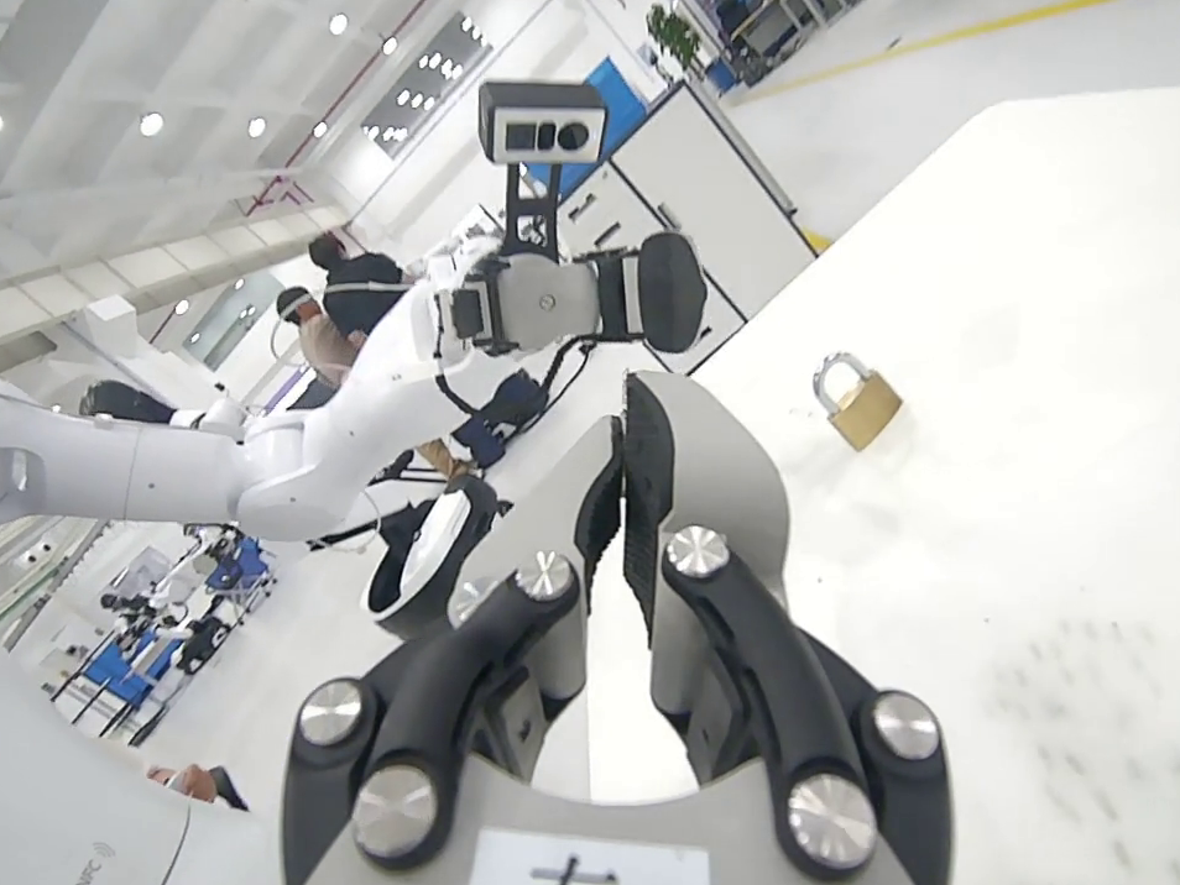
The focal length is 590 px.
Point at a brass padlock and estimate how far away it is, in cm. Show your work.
Position in the image: (862, 404)
Opposite edges: (827, 421), (876, 372)
Apparent size = sqrt((876 - 827)**2 + (421 - 372)**2) = 69 px
Physical size ~ 4.4 cm
Depth = focal length * physical size / apparent size = 590 * 4.4 / 69 = 37.6 cm
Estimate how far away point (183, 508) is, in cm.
50.2
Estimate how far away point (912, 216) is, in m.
0.528
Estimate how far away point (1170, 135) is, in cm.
34.9
